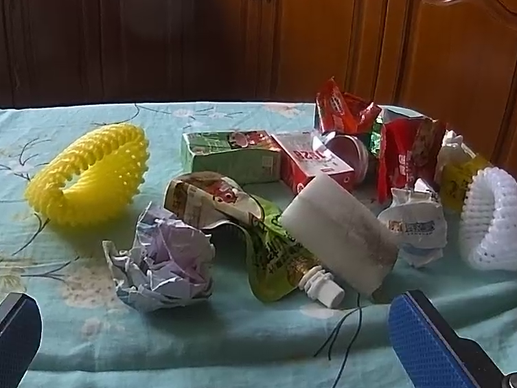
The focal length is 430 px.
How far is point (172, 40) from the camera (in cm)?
160.2
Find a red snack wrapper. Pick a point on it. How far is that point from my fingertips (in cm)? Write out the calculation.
Where the fingertips would meet: at (210, 275), depth ~ 13.1 cm
Red snack wrapper: at (344, 114), depth ~ 40.9 cm
Ahead = object depth - fingertip depth = 40.9 - 13.1 = 27.8 cm
Right of the fingertips ~ 13.1 cm
Down from the fingertips ~ -8.3 cm
Distance = sqrt(ahead**2 + right**2 + down**2) = sqrt(27.8**2 + 13.1**2 + (-8.3)**2) = 31.8 cm
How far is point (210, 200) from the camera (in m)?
0.320
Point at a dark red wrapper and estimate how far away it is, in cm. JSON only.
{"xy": [408, 141], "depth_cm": 35.8}
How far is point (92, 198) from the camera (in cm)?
34.1
